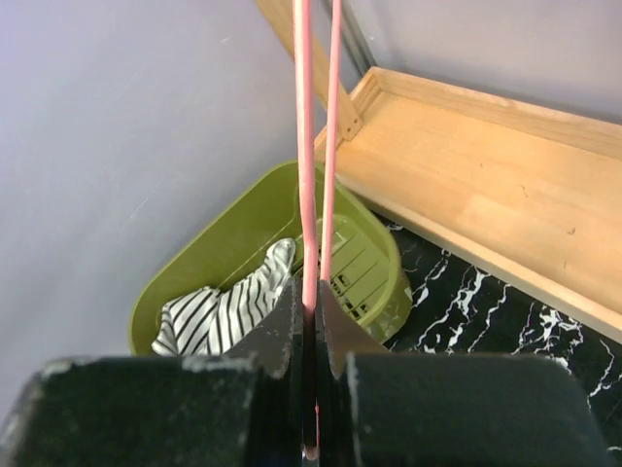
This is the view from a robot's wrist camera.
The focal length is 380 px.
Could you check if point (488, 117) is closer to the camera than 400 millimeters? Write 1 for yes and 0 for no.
0
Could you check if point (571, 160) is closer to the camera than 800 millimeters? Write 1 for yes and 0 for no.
1
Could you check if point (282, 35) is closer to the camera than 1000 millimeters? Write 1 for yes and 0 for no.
1
